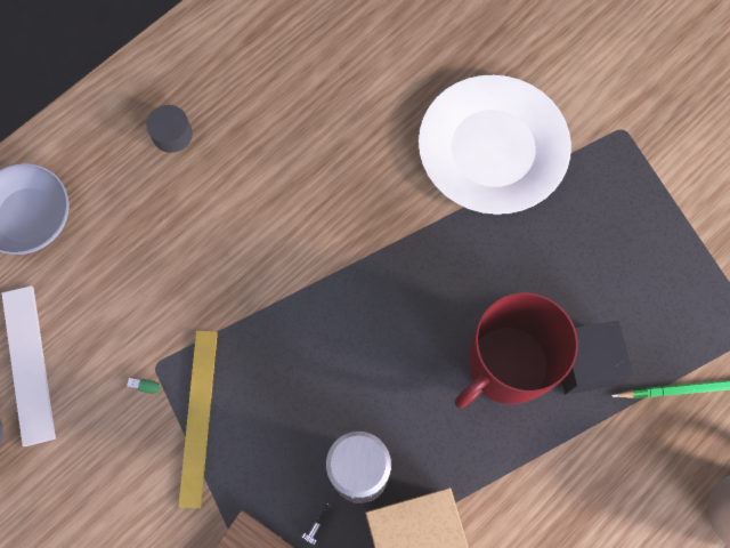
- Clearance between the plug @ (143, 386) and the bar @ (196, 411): 3.0 cm
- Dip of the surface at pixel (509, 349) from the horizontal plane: 0°
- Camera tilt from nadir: 17°
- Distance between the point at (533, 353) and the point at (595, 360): 7.1 cm
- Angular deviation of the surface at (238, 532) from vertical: 90°
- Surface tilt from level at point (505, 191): 24°
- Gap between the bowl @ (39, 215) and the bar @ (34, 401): 3.3 cm
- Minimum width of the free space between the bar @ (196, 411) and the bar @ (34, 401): 12.8 cm
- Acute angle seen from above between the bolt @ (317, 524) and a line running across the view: 60°
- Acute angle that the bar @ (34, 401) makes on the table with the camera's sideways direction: 76°
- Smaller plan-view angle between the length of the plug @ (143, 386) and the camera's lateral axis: 11°
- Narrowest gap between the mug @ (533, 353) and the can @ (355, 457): 7.9 cm
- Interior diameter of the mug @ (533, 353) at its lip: 8.6 cm
